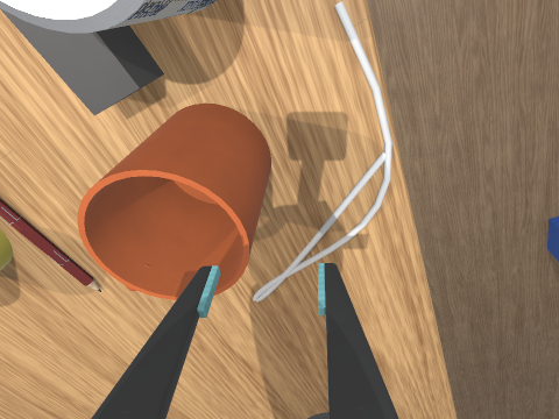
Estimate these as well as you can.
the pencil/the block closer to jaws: the block
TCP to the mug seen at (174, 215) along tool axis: 10 centimeters
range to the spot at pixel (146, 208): 22 centimeters
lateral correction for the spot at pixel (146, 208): left
